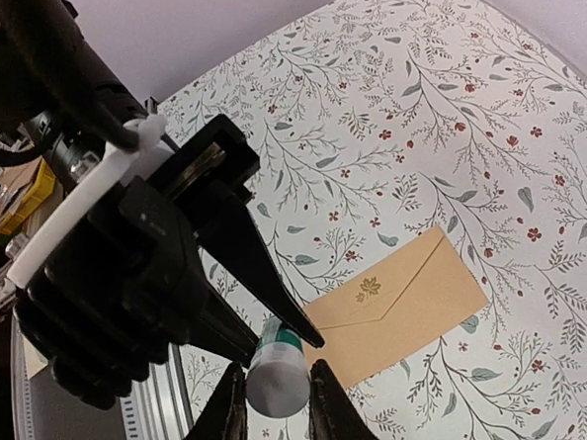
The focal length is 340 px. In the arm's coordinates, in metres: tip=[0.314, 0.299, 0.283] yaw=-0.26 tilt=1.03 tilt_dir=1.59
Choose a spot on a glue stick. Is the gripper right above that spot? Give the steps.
Glue stick: at (278, 378)
Spot straight below the gripper: (276, 373)
Offset right in the picture ≈ 0.001 m
Offset up in the picture ≈ -0.002 m
Picture right, in the arm's axes = (cos(yaw), sin(yaw)) = (cos(-0.26), sin(-0.26)) = (0.966, -0.257)
Picture up, in the arm's axes = (-sin(yaw), cos(yaw)) = (0.257, 0.966)
Move = offset right · picture right + offset up · picture up = 0.001 · (0.966, -0.257) + (-0.002) · (0.257, 0.966) = (0.000, -0.002) m
Target = tip + move = (0.314, 0.299) + (0.000, -0.002) = (0.314, 0.297) m
Length of the move = √(0.000² + (-0.002)²) = 0.002 m
Lined up (within 0.02 m)? 0.002 < 0.02, so yes
